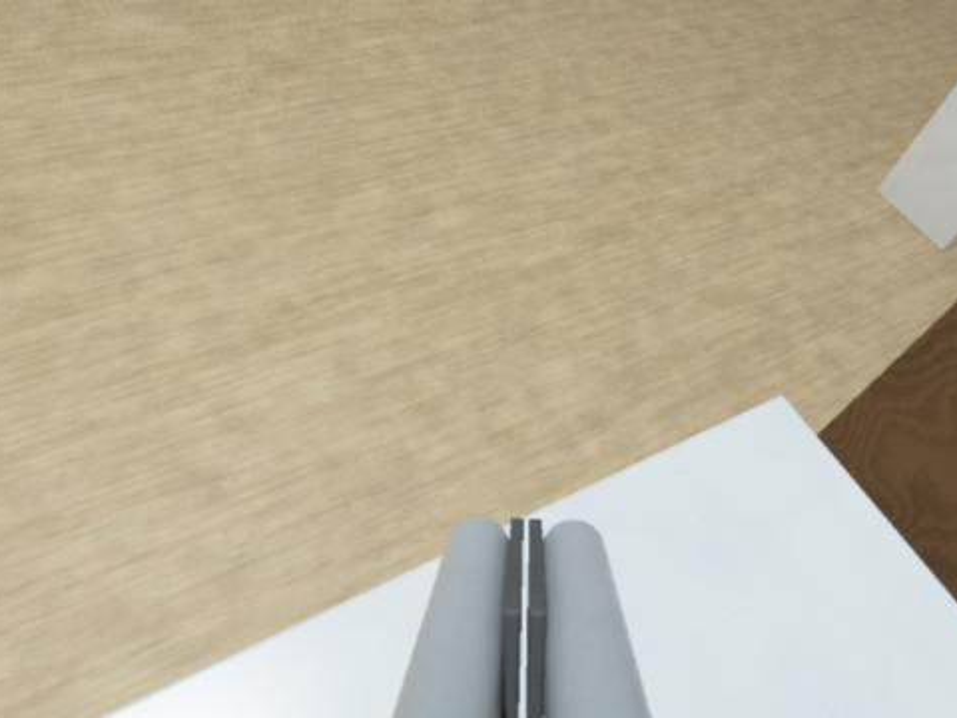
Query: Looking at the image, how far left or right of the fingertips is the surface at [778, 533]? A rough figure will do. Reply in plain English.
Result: Best guess: 4 inches to the right.
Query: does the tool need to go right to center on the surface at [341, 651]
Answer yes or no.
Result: No
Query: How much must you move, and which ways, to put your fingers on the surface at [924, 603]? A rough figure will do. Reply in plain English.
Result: I'd say 7 inches to the right, 4 inches down and 8 inches forward.
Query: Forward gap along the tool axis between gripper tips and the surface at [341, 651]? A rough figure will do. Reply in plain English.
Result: It's 6 inches.
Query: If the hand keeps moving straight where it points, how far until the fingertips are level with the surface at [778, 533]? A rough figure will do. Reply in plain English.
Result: 8 inches in the pointing direction.
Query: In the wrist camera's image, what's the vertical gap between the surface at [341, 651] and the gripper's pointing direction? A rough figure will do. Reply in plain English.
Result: Roughly 4 inches down.
